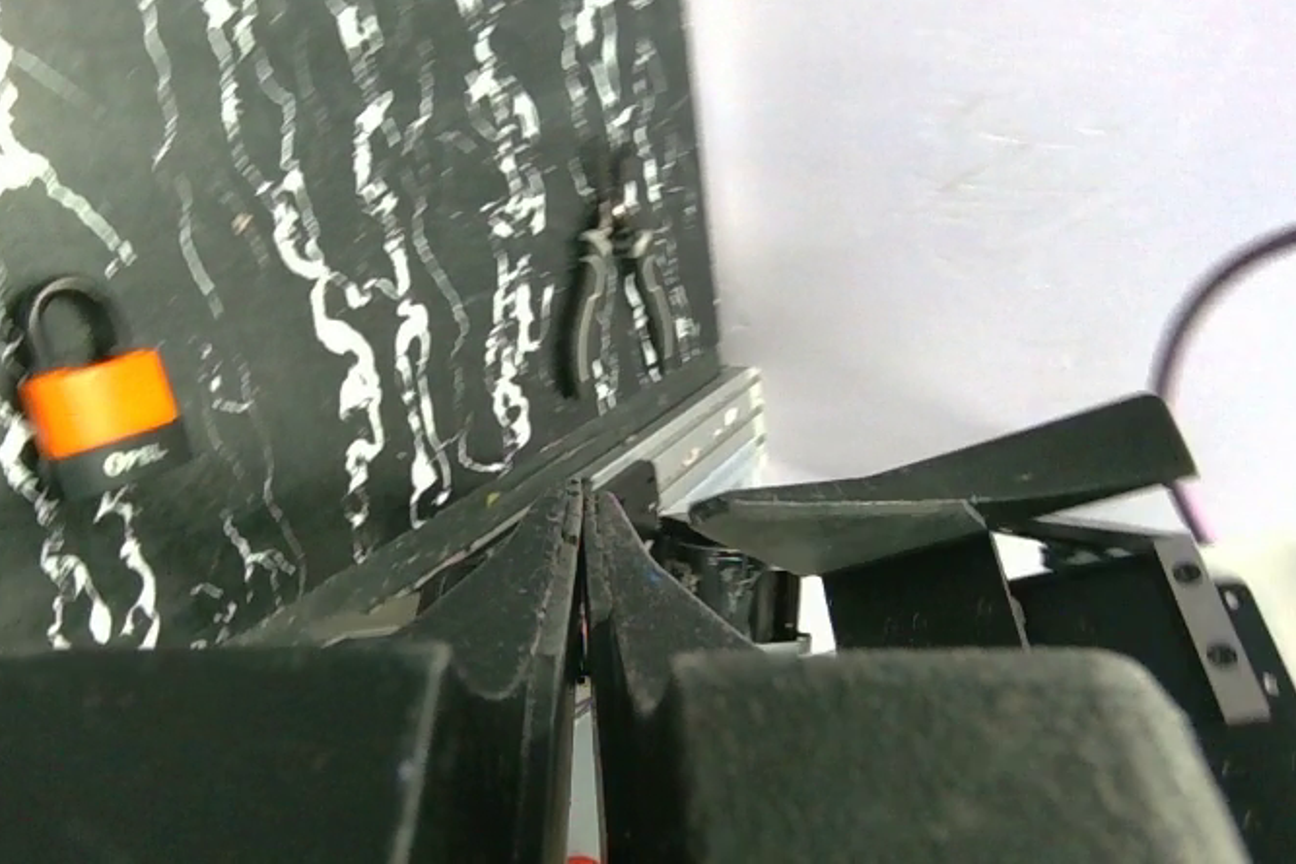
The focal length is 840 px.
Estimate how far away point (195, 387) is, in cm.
32.5
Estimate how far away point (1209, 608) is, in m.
0.197
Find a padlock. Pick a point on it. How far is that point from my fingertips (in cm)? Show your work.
Where the fingertips would meet: pixel (579, 506), depth ≈ 14.9 cm
Padlock: pixel (102, 408), depth ≈ 27.5 cm
Ahead = object depth - fingertip depth = 27.5 - 14.9 = 12.6 cm
Right of the fingertips ≈ -16.0 cm
Down from the fingertips ≈ -1.7 cm
Total distance = √(ahead² + right² + down²) = √(12.6² + (-16.0)² + (-1.7)²) = 20.4 cm
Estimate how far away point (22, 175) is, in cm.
27.1
